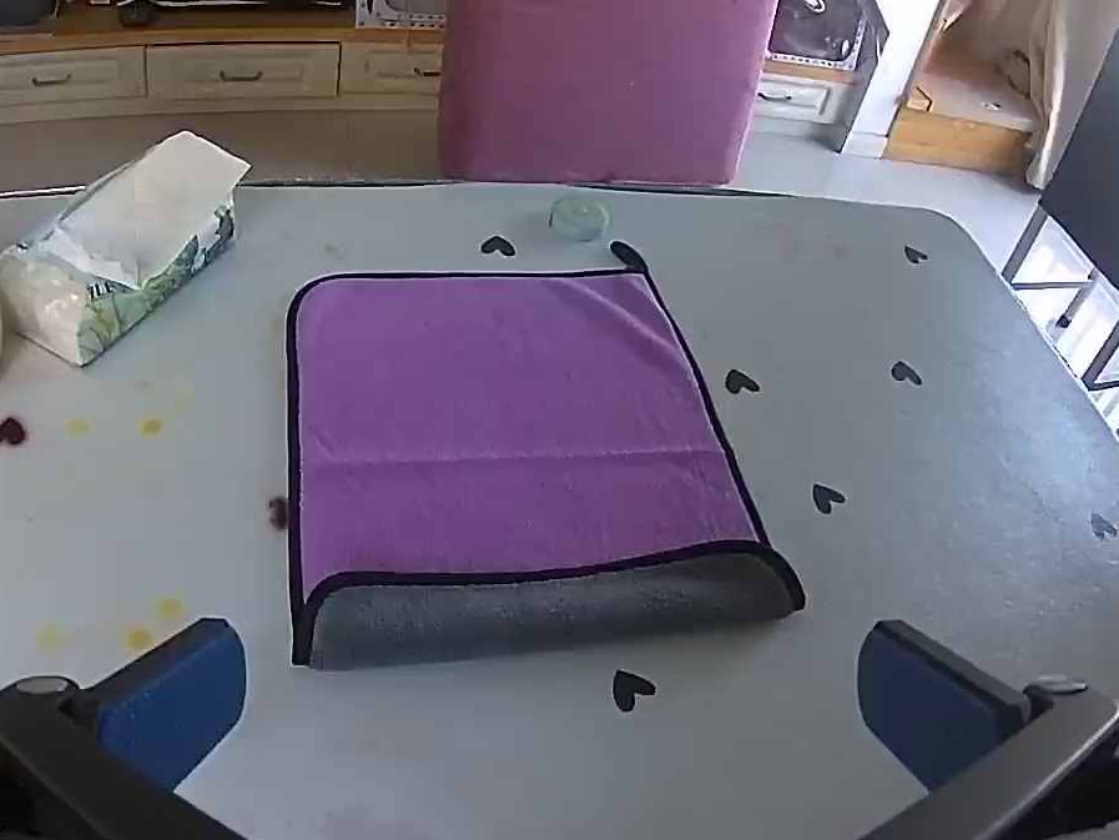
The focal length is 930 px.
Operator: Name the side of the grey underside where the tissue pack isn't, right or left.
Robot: Right.
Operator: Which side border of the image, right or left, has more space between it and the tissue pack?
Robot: Right.
